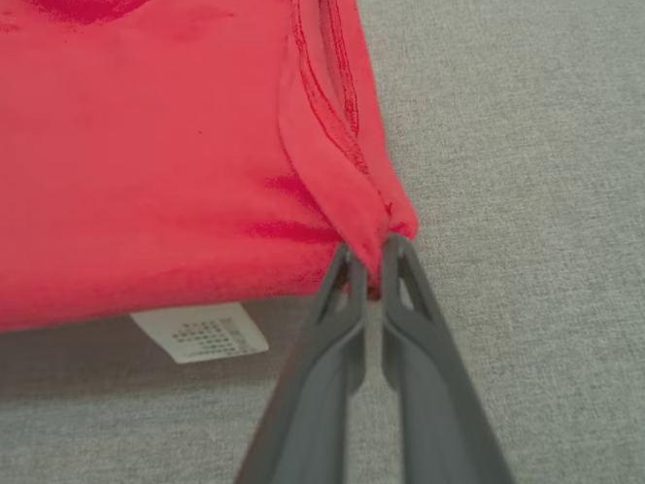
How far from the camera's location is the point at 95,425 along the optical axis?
16.7 centimetres

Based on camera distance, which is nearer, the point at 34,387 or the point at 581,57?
the point at 34,387

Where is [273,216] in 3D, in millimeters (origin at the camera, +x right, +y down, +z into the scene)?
(-16, -8, 158)

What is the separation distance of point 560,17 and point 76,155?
260 mm

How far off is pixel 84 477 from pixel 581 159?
21.6cm

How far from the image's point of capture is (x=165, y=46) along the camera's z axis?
0.891 ft

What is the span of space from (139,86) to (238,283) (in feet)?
0.521

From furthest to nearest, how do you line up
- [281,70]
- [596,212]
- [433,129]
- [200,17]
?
[200,17] → [281,70] → [433,129] → [596,212]

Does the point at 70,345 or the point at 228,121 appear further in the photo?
the point at 228,121

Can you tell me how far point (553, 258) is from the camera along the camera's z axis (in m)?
0.170

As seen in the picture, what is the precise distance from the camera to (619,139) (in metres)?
0.195

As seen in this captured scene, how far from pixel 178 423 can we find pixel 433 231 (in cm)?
11.1

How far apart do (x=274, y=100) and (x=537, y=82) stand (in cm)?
12.7

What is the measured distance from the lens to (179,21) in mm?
283

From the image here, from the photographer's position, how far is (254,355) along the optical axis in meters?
0.169

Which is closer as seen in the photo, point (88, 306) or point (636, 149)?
point (88, 306)

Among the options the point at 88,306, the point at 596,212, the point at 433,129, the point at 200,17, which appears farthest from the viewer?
the point at 200,17

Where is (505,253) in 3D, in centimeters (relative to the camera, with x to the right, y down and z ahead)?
(6.8, 0.4, 17.4)

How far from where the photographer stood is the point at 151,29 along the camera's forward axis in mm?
285

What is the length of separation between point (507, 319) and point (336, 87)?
120mm

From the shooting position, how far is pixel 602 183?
0.184 meters

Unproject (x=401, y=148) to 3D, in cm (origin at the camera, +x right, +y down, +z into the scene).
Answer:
(3.5, -4.1, 20.8)

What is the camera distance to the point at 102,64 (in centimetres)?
26.9
